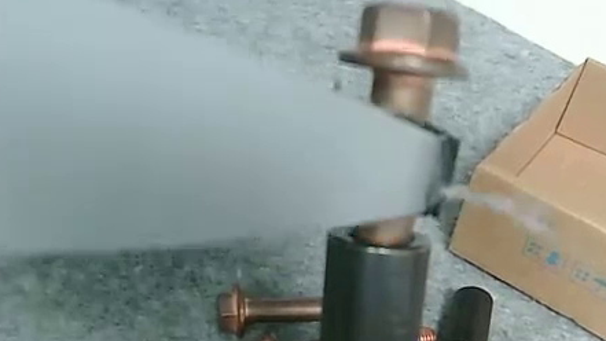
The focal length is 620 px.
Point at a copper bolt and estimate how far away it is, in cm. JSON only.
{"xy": [238, 310], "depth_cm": 23.2}
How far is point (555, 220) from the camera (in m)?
0.244
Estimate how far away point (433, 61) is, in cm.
9.5
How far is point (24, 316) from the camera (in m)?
0.226
